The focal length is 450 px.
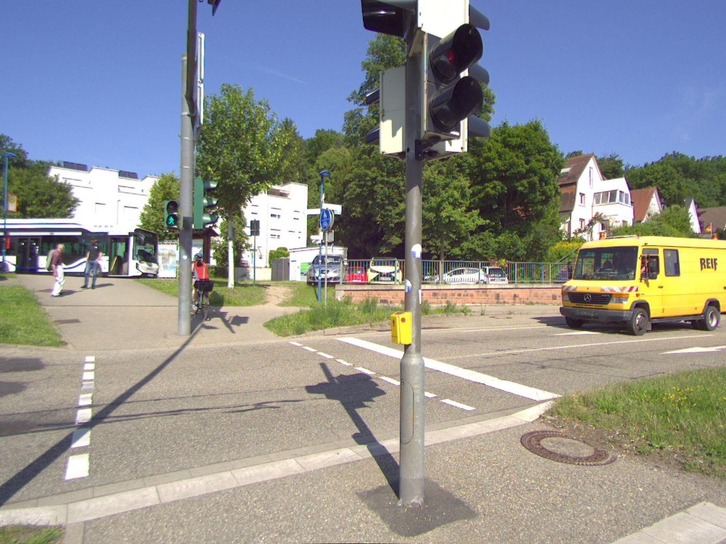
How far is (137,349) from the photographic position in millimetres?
7627

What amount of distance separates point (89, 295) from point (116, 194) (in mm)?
42179

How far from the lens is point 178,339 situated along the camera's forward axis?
8.71 m

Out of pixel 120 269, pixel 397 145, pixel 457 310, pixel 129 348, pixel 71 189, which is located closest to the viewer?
pixel 397 145

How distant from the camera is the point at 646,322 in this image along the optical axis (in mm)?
12583

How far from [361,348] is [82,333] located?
5.68 m

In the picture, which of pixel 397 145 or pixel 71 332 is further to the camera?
pixel 71 332

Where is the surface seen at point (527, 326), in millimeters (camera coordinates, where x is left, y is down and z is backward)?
(-4451, 1411, -12147)

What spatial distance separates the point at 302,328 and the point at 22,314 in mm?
6137

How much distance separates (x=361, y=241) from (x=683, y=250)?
3357cm

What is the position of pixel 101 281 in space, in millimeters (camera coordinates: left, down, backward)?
(9855, 345, -16732)

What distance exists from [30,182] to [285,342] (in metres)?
39.6

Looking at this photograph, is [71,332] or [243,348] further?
[71,332]

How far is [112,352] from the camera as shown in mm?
7503

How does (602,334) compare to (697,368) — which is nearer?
(697,368)

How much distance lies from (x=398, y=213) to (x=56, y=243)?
15.2 meters

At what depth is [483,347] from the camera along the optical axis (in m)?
8.59

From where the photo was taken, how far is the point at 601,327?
12.1 m

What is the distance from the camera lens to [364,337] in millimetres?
9270

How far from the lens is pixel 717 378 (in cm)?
553

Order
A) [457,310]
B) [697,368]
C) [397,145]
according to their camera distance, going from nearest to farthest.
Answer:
1. [397,145]
2. [697,368]
3. [457,310]

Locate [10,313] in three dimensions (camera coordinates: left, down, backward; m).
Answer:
(7.89, 0.88, -9.90)

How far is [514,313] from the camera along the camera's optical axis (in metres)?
15.1
